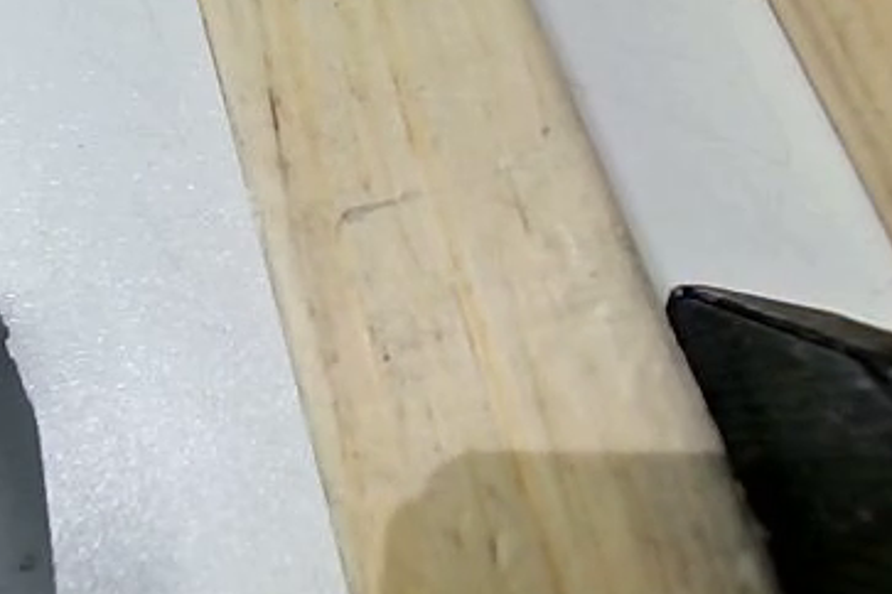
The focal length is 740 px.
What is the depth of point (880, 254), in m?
0.106
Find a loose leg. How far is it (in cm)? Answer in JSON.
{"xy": [409, 256], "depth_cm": 7.4}
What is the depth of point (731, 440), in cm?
8.2
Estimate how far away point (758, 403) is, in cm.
7.8
